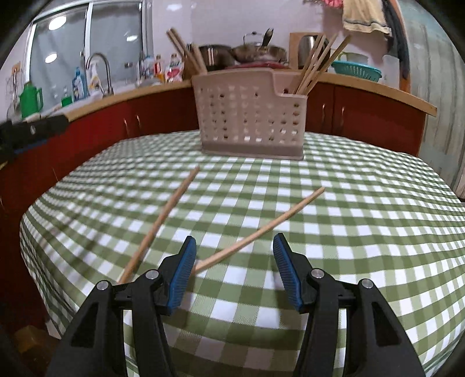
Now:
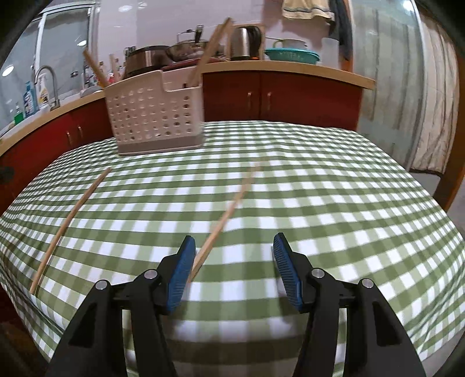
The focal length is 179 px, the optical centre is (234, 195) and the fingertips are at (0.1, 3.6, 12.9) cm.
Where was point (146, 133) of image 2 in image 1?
[244, 134]
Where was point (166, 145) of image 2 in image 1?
[266, 151]
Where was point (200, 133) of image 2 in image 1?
[302, 145]
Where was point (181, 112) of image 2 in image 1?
[289, 119]
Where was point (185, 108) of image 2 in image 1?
[294, 116]
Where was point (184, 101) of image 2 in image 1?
[294, 107]
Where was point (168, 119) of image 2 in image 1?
[274, 123]
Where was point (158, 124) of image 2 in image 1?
[260, 127]
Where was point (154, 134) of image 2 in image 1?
[254, 137]
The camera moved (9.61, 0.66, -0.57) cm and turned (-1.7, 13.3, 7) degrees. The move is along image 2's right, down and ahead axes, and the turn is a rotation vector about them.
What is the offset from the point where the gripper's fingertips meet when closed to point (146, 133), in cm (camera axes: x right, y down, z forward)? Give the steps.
In image 1: (244, 134)
Lens distortion: too large to triangulate
Depth: about 27.6 cm
Right of the camera: about -15.6 cm
Down from the camera: about -11.1 cm
From the fingertips = (right, down, depth) - fingertips = (-15.6, -11.1, 27.6) - (0.1, 3.6, 12.9) = (-15.7, -14.7, 14.7) cm
Would the fingertips close on that exact spot? no
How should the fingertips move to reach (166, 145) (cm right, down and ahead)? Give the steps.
In image 1: (266, 151)
Lens distortion: too large to triangulate
Depth: about 29.2 cm
Right of the camera: about -12.0 cm
Down from the camera: about -8.9 cm
From the fingertips = (right, down, depth) - fingertips = (-12.0, -8.9, 29.2) - (0.1, 3.6, 12.9) = (-12.1, -12.5, 16.3) cm
Would the fingertips close on that exact spot? no
